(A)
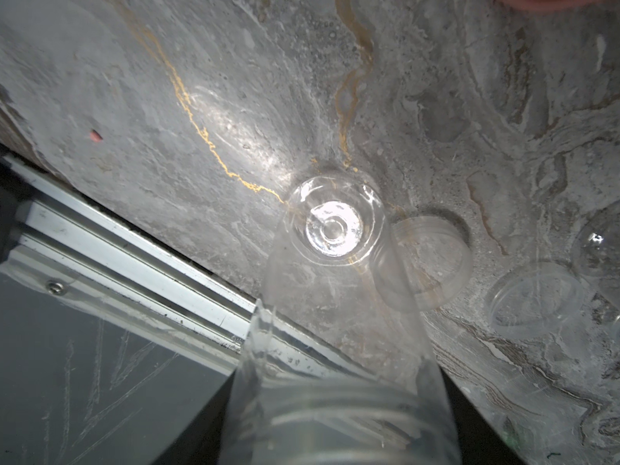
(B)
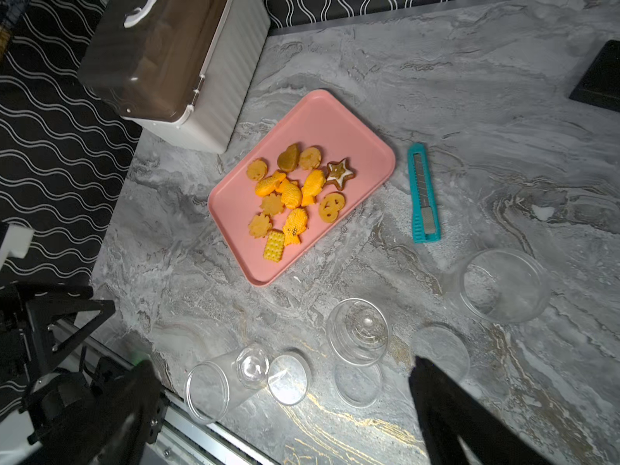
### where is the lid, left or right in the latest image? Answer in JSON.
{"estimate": "left"}

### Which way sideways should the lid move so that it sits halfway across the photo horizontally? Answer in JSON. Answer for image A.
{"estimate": "left"}

